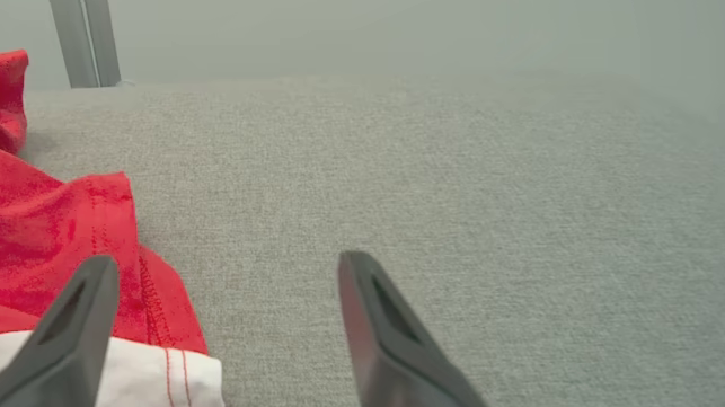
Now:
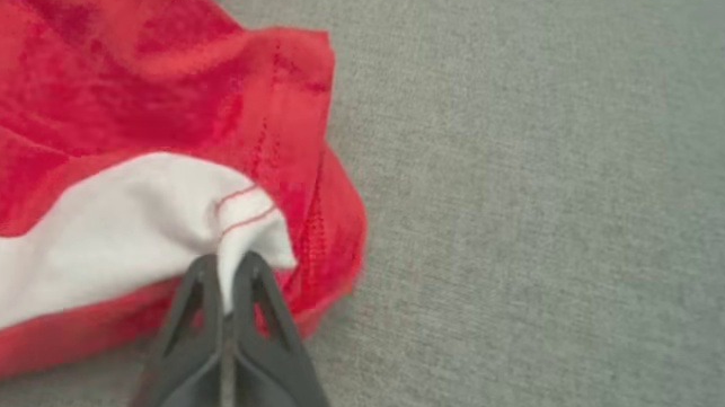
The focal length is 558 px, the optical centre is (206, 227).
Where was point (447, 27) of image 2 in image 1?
[177, 161]
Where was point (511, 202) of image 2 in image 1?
[221, 264]
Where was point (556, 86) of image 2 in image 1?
[252, 182]
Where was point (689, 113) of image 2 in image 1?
[340, 177]
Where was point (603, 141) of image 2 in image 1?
[282, 209]
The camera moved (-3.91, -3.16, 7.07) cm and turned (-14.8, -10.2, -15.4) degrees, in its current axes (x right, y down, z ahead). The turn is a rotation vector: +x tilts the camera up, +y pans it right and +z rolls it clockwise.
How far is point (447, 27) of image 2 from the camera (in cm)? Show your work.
Match in image 1: (177, 161)
Lens distortion: small
Corrected for the turn = (177, 161) rotated by (14.8, 10.2, 15.4) degrees = (318, 15)
Disparity in x = 318 - 447 = -129 px
Pixels from centre = 318 - 206 = 112 px
Depth = (focal length * move right - pixels from centre * move ahead) / disparity = (558 * (-3.91) - 112 * 7.07) / (-129) = (-2181.78 - 791.84) / (-129) = -2973.62 / (-129) = 23.1 cm
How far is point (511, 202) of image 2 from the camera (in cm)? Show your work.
Match in image 1: (221, 264)
Lens distortion: small
Corrected for the turn = (221, 264) rotated by (14.8, 10.2, 15.4) degrees = (331, 136)
Disparity in x = 331 - 511 = -180 px
Pixels from centre = 331 - 206 = 125 px
Depth = (focal length * move right - pixels from centre * move ahead) / disparity = (558 * (-3.91) - 125 * 7.07) / (-180) = (-2181.78 - 883.75) / (-180) = -3065.53 / (-180) = 17.0 cm
